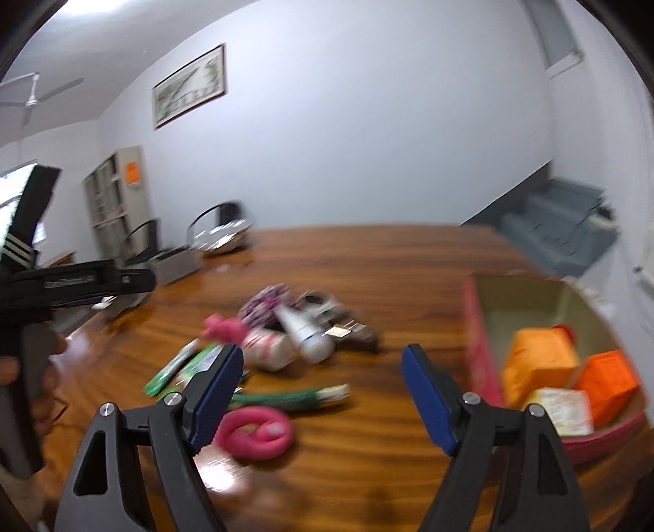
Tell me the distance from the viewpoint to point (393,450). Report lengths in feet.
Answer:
0.5
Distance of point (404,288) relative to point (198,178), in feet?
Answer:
8.5
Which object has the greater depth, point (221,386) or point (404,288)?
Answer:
point (404,288)
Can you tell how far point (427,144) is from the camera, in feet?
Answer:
5.2
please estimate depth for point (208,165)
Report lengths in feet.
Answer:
7.2
